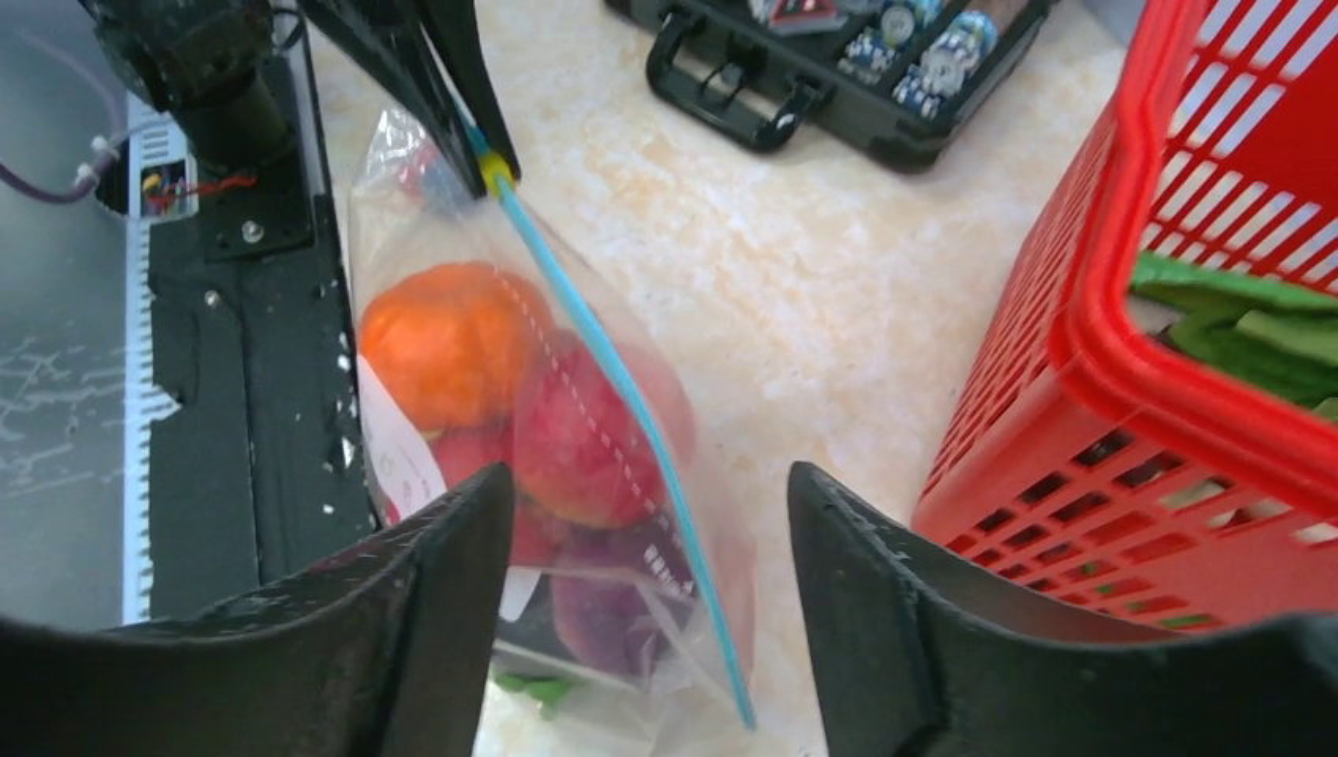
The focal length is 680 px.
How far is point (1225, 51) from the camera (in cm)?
36.1
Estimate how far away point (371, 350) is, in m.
0.27
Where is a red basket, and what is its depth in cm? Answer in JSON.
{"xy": [1130, 488], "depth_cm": 23.4}
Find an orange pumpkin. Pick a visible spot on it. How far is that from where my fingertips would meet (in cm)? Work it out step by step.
Where the fingertips would meet: pixel (651, 477), depth ≈ 14.9 cm
Orange pumpkin: pixel (458, 322), depth ≈ 26.3 cm
Ahead = object depth − fingertip depth = 26.3 − 14.9 = 11.4 cm
Right of the fingertips ≈ -7.8 cm
Down from the fingertips ≈ -4.4 cm
Total distance = √(ahead² + right² + down²) = √(11.4² + (-7.8)² + (-4.4)²) = 14.5 cm
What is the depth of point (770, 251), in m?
0.49
